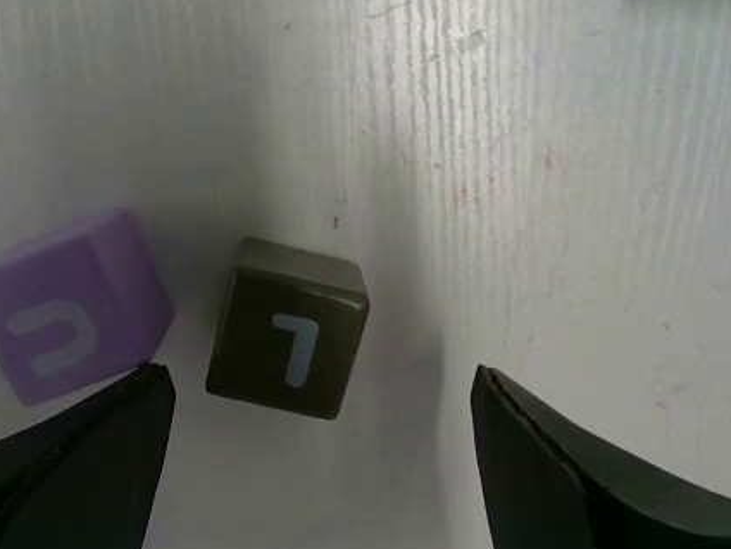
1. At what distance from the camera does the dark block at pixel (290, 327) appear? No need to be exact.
5 in.
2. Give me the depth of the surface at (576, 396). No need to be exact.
7 in.
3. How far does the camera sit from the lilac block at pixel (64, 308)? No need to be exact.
5 in.
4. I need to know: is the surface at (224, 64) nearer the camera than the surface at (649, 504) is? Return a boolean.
False
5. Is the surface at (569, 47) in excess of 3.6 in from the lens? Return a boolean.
True
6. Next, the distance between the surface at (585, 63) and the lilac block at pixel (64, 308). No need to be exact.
5 in.
